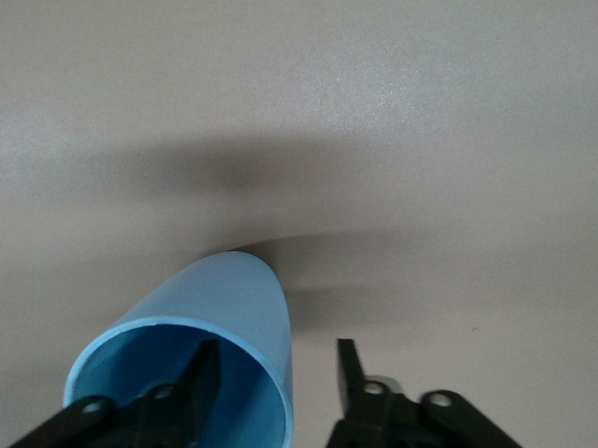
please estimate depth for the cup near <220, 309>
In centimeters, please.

It's about 12.7 cm away.

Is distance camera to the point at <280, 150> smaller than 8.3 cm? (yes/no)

no

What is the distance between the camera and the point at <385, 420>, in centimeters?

Its depth is about 9.7 cm.

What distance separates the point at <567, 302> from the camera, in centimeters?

Looks like 22.0 cm.

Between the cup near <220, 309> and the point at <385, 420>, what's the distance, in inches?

Estimated: 2.5 in.

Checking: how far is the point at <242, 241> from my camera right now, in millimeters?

Approximately 216 mm.

